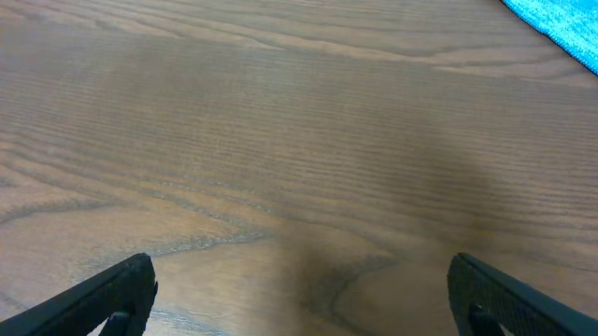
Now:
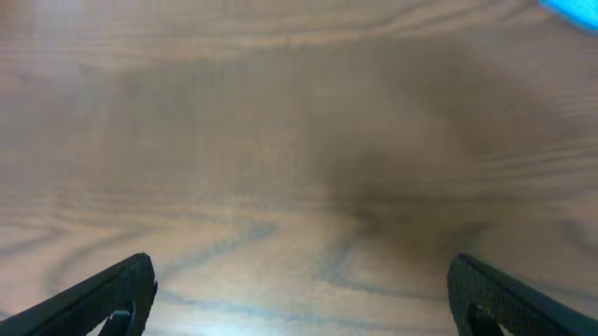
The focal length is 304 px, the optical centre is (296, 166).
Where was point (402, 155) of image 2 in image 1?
[430, 185]
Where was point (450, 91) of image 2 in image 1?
[489, 132]
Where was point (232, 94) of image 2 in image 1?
[253, 84]
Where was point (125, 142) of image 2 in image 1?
[120, 104]
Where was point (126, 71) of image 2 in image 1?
[145, 37]
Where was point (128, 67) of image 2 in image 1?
[148, 35]
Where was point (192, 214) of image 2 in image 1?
[173, 197]
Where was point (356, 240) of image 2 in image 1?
[364, 270]
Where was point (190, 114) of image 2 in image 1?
[201, 92]
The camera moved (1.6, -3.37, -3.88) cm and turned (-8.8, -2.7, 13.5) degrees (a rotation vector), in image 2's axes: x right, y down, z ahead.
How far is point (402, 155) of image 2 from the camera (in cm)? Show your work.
In image 1: (430, 185)
Lens distortion: small
Corrected for the turn = (430, 185) rotated by (8.8, 2.7, -13.5) degrees = (444, 104)
Parallax in y = 104 - 155 = -51 px
Pixels from centre = 104 - 166 = -62 px
Depth = (focal length · move down - pixels from centre · move ahead) / parallax = (304 · (-3.37) - (-62) · (-3.88)) / (-51) = (-1024.48 - 240.56) / (-51) = -1265.04 / (-51) = 24.8 cm
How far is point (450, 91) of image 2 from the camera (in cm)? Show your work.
In image 1: (489, 132)
Lens distortion: small
Corrected for the turn = (489, 132) rotated by (8.8, 2.7, -13.5) degrees = (498, 32)
Parallax in y = 32 - 91 = -59 px
Pixels from centre = 32 - 166 = -134 px
Depth = (focal length · move down - pixels from centre · move ahead) / parallax = (304 · (-3.37) - (-134) · (-3.88)) / (-59) = (-1024.48 - 519.92) / (-59) = -1544.4 / (-59) = 26.2 cm
